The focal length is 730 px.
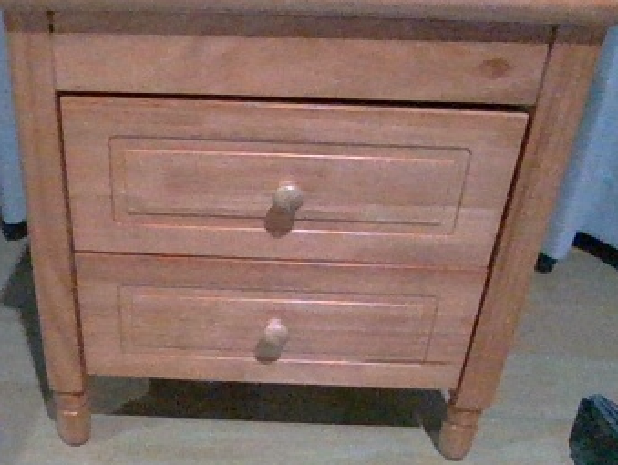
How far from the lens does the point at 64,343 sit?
0.627 metres

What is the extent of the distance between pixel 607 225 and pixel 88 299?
0.802m

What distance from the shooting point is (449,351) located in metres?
0.668

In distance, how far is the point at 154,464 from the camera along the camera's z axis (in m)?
0.723

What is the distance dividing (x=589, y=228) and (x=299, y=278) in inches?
25.91

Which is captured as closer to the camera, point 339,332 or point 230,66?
point 230,66

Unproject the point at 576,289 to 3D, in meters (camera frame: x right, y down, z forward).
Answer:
(0.378, 0.082, 1.088)

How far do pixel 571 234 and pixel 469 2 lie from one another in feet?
2.112

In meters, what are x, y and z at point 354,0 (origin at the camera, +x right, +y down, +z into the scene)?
(0.029, -0.152, 0.495)

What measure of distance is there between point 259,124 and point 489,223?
0.202 metres

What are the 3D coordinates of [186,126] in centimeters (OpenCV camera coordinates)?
(-9.3, -8.0, 54.7)

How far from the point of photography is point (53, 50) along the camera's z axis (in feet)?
1.654

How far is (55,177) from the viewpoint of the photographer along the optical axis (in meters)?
0.547

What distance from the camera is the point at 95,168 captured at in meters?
0.557

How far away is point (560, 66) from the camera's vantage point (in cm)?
54.2

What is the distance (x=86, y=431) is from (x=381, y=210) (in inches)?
14.79

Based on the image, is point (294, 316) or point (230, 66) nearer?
point (230, 66)

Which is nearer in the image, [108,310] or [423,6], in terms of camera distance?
[423,6]

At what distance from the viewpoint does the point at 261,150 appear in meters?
0.562

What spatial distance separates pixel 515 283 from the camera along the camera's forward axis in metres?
0.632

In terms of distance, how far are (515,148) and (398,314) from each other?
170mm
